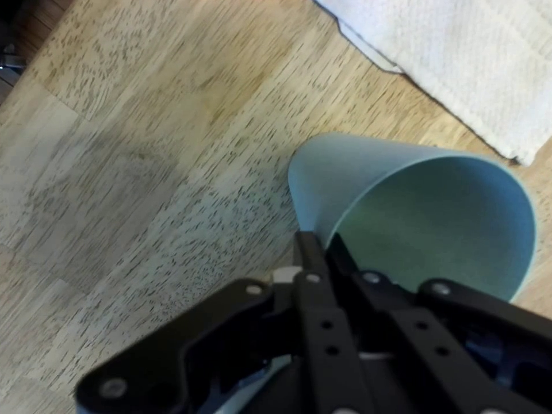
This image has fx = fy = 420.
Does pixel (326, 76) appear deeper in the image than pixel (126, 396)? yes
Tell me the distance from the camera to pixel (244, 118). Roughly is fine. Spell it out. twenty-six centimetres
What's the spatial distance between pixel (521, 328) and pixel (370, 115)? Roughly is fine. Spell it out. nineteen centimetres
Can you measure pixel (126, 396) to pixel (326, 76)? Roughly is fine. Spell it out. twenty-three centimetres
Measure the straight-line distance from pixel (30, 382) to pixel (296, 180). Roughly is fine. Spell it out. twenty-four centimetres
the depth at pixel (296, 180)? Roughly is fine. Spell it out. twenty-four centimetres
